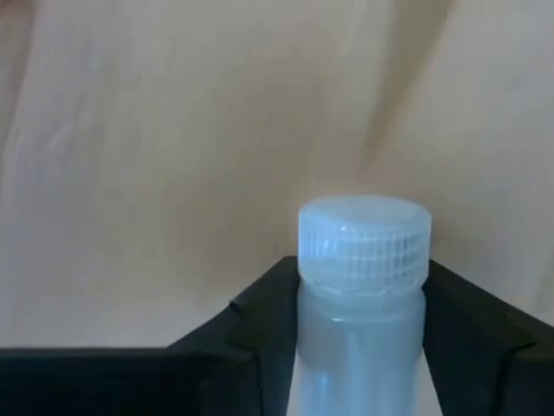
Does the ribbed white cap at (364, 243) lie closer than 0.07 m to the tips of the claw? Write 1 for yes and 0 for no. 1
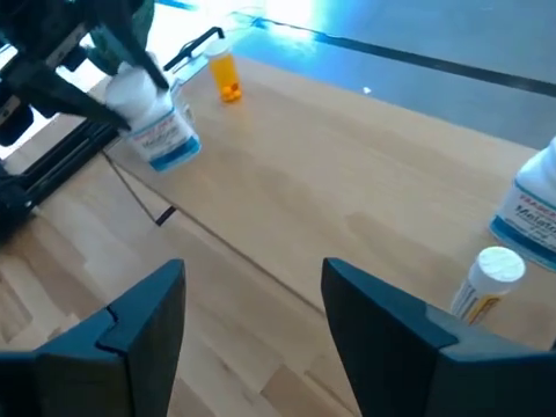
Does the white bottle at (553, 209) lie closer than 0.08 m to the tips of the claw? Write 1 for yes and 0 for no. 0
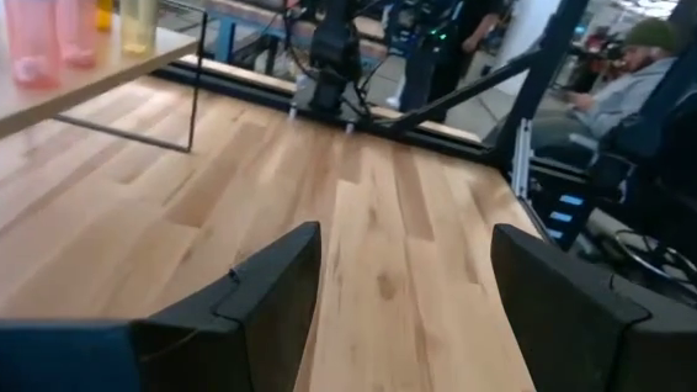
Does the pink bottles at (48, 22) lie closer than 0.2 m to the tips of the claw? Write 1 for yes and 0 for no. 0
